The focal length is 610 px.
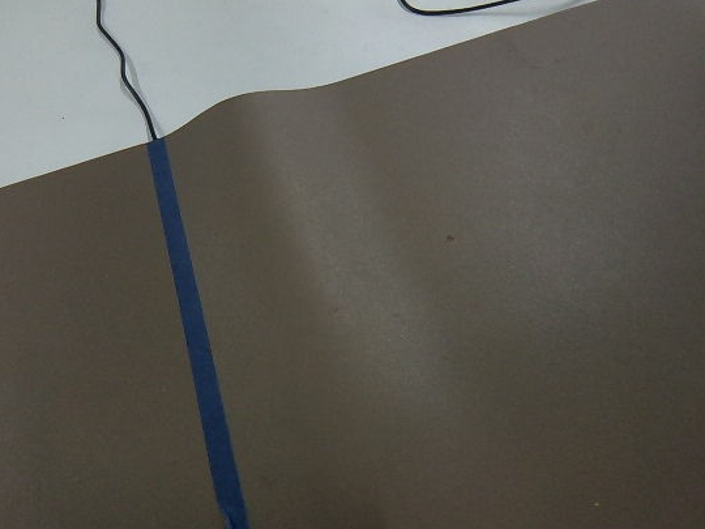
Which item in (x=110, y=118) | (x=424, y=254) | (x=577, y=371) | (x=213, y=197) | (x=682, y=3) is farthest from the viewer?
(x=110, y=118)

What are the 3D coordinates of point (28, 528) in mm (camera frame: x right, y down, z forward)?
(-125, 102, 228)

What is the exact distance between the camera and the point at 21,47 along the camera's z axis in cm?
54.4

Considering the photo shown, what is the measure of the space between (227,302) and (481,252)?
115 mm

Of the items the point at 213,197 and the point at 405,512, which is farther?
the point at 213,197

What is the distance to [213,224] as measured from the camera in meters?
0.293

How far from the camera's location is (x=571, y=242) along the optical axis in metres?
0.270

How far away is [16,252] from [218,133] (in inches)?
4.60

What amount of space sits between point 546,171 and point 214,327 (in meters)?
0.170

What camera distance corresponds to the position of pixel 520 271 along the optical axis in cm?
26.5

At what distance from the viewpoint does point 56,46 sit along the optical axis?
0.540 metres

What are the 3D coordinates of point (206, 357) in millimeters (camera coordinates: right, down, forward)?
(-62, 40, 257)

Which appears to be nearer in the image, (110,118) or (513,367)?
(513,367)

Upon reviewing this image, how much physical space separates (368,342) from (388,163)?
0.314ft

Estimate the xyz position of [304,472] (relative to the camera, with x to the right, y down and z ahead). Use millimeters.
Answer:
(-18, 79, 229)

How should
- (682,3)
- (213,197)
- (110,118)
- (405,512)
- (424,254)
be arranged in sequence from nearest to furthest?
(405,512), (424,254), (213,197), (682,3), (110,118)

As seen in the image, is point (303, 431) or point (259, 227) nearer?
point (303, 431)

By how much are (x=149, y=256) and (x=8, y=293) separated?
69mm

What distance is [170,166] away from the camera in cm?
31.4

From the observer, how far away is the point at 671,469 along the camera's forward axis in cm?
21.8

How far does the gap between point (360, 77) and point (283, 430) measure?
195 millimetres

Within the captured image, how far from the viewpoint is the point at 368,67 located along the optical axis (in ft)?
1.601

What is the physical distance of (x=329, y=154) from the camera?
0.308 meters
